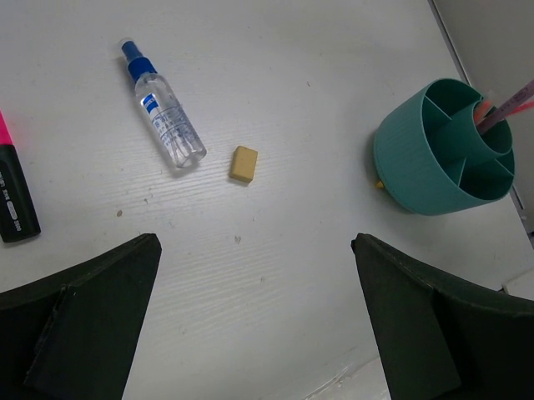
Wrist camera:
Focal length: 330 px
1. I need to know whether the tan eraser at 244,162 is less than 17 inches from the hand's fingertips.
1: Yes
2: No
1
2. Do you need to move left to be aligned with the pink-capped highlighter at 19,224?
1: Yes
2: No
1
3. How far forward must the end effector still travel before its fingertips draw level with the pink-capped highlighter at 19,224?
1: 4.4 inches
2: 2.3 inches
2
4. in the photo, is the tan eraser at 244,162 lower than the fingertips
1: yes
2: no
2
